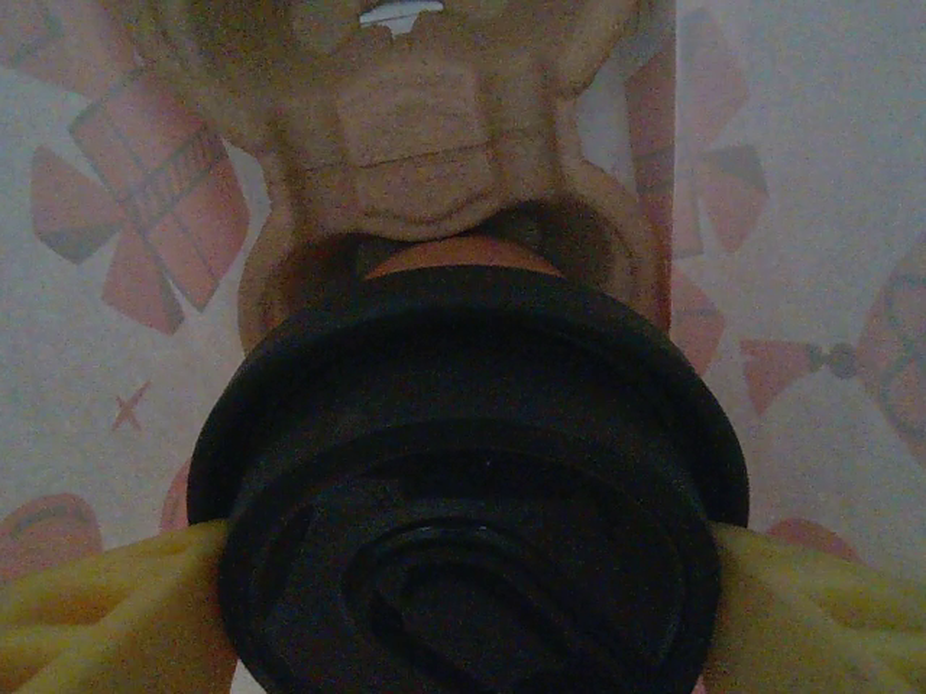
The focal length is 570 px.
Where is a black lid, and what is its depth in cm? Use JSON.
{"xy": [468, 469], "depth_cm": 6.9}
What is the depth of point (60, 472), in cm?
9.5
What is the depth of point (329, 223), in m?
0.125
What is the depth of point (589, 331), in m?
0.075
